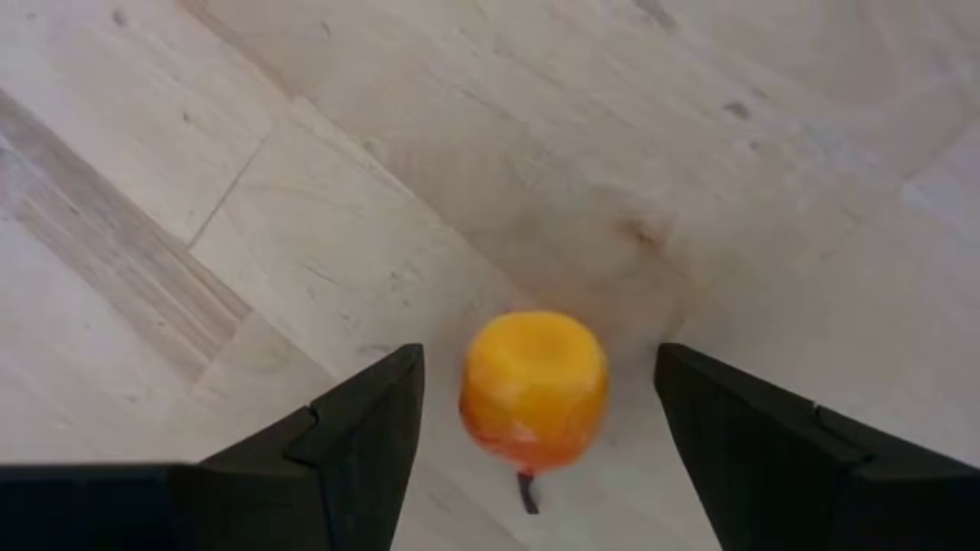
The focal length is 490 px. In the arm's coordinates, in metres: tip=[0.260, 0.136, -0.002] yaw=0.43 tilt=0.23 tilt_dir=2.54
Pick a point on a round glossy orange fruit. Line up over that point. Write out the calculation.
Round glossy orange fruit: pixel (532, 398)
Where the gripper would land: (538, 358)
Offset right in the image ≈ 0.000 m
Offset up in the image ≈ -0.003 m
Image right, in the arm's axes = (cos(yaw), sin(yaw)) = (cos(0.43), sin(0.43)) = (0.909, 0.417)
Image up, in the arm's axes = (-sin(yaw), cos(yaw)) = (-0.417, 0.909)
Move = offset right · image right + offset up · image up = 0.000 · (0.909, 0.417) + (-0.003) · (-0.417, 0.909) = (0.001, -0.003) m
Goal = tip + move = (0.260, 0.136) + (0.001, -0.003) = (0.261, 0.133) m
Distance to move = √(0.001² + (-0.003)²) = 0.003 m
Lined up before moving (within 0.02 m)? 0.003 < 0.02, so yes
